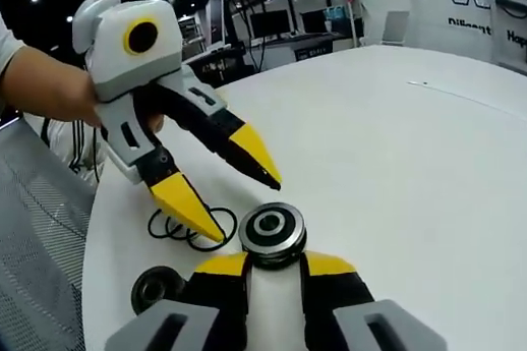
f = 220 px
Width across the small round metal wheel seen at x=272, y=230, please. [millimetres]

about 39mm

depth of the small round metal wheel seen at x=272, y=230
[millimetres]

about 124mm

